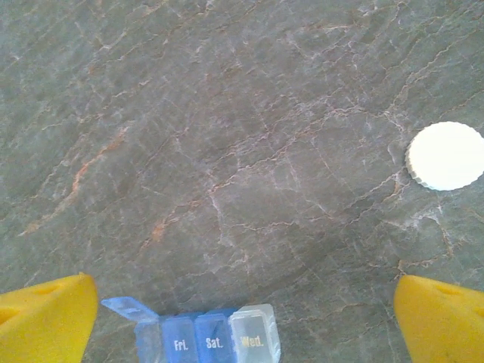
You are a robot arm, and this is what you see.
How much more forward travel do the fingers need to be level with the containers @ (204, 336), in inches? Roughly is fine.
approx. 3 inches

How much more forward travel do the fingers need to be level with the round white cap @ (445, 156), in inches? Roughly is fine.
approx. 4 inches

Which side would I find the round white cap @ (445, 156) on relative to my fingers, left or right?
right

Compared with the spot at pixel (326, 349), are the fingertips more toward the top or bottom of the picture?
top

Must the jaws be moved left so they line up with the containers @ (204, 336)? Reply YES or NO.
YES

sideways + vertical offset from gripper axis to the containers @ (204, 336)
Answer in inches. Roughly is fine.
left: 1 inch, then down: 5 inches

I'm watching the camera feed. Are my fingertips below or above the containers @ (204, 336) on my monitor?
above

